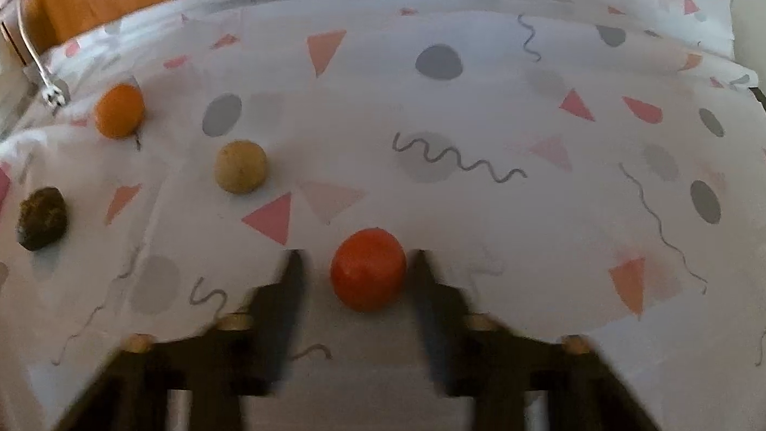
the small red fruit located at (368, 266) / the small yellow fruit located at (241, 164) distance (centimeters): 8
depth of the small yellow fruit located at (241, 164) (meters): 0.15
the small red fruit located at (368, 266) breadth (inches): 1
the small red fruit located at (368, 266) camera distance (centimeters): 10
